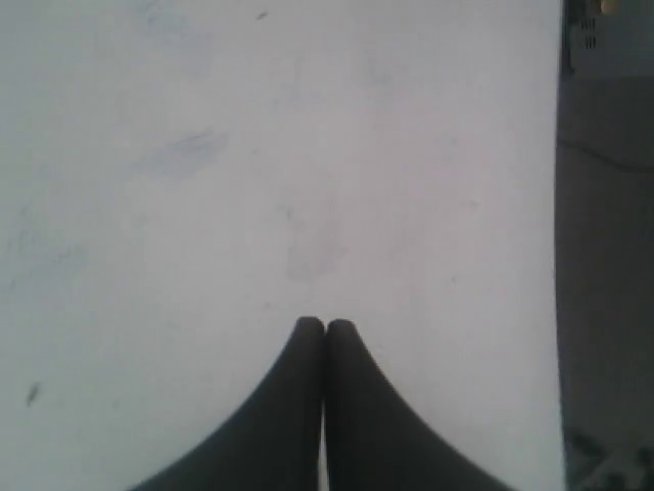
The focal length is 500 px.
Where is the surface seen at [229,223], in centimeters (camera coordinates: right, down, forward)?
(-4.0, -0.1, 20.9)

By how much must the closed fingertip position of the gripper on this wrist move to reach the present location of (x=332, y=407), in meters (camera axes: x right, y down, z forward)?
(0.002, 0.000, -0.031)

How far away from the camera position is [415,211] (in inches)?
9.50

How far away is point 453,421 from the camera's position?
0.270m

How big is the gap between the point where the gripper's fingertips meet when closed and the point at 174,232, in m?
0.105

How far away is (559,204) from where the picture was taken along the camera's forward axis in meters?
0.276

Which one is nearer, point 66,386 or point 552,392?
point 66,386

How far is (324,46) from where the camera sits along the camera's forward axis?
21.1cm

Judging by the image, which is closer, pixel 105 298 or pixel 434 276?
pixel 105 298

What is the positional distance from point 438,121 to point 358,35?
0.181 feet

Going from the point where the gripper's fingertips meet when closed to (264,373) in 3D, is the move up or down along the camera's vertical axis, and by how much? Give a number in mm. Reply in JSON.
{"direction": "down", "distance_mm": 34}

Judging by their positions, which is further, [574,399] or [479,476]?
[574,399]

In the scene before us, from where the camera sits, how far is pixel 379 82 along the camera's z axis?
223 millimetres

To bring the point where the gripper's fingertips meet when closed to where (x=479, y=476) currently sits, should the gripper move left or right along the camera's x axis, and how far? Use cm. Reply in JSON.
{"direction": "right", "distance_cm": 2.0}

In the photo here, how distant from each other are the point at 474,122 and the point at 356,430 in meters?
0.201

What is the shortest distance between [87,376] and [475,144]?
20.0 centimetres

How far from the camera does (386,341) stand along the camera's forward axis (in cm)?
24.7

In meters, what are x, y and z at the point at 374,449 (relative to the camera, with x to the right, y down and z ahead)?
(0.007, 0.030, 0.068)

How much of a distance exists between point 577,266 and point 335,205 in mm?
156

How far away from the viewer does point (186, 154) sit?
19.8cm

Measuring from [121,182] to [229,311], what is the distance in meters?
0.068

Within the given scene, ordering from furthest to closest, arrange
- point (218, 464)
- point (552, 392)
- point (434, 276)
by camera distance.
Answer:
point (552, 392) > point (434, 276) > point (218, 464)

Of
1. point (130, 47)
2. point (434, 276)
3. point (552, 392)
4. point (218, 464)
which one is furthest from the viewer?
point (552, 392)

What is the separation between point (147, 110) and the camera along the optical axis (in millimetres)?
190

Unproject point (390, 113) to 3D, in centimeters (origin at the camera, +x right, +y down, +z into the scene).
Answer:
(2.9, -5.1, 22.8)

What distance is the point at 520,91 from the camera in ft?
0.826

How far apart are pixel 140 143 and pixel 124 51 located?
3.3 cm
